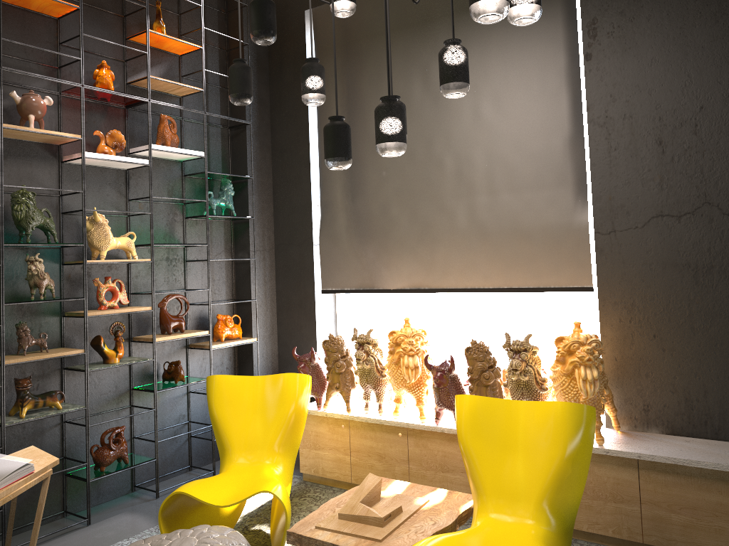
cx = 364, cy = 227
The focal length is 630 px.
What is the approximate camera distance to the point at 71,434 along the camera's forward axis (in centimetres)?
408

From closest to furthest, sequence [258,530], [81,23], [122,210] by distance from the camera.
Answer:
[258,530], [81,23], [122,210]

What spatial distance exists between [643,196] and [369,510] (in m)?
2.25

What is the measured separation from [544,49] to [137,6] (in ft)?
9.76

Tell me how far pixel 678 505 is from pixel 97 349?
348cm

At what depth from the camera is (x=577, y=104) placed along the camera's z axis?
159 inches

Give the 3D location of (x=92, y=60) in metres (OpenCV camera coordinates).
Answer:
(-1.89, -1.16, 4.37)

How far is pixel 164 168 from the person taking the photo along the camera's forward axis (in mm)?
4805

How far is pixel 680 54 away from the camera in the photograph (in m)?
3.48

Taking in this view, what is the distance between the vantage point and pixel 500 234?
169 inches

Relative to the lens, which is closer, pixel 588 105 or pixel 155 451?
pixel 588 105

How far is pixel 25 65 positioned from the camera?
3.99 m

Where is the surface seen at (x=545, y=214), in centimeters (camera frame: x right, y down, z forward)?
(118, -9, 411)

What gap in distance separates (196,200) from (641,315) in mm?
3118

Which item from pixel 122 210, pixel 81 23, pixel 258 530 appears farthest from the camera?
pixel 122 210

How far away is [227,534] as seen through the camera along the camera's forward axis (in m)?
2.81

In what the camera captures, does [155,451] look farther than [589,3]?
Yes

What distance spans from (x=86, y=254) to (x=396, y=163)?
7.38 feet

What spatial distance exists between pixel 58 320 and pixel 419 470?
2.49 m

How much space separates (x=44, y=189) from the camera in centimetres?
376

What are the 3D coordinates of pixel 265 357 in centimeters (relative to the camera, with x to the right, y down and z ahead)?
(-84, 109, 530)

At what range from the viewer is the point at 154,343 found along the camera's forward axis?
4.31m

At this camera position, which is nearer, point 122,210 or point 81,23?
point 81,23
